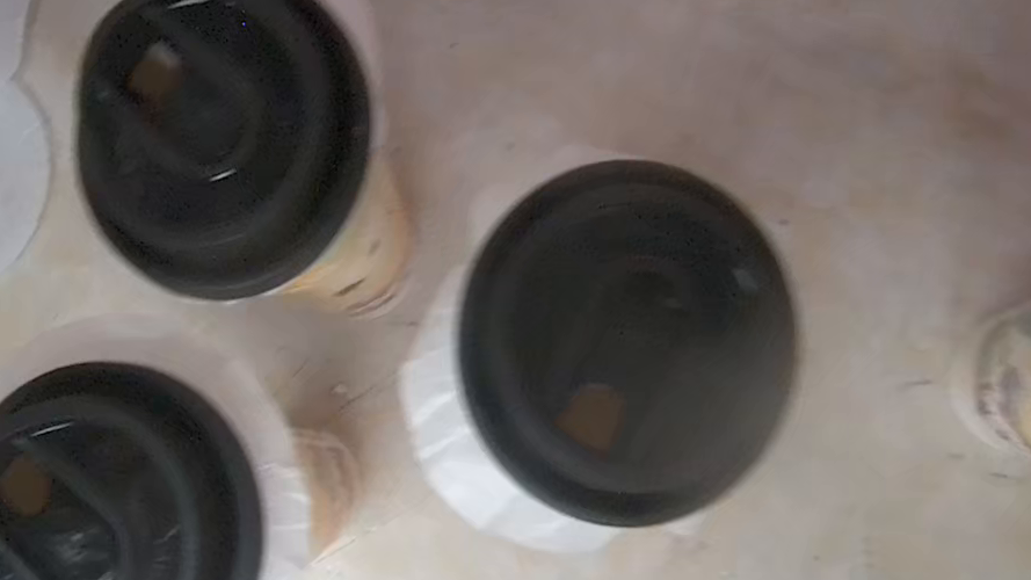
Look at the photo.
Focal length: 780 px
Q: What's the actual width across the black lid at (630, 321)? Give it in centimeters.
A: That'd be about 8.3 centimeters.
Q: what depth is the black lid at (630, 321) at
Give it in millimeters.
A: Around 196 millimeters.
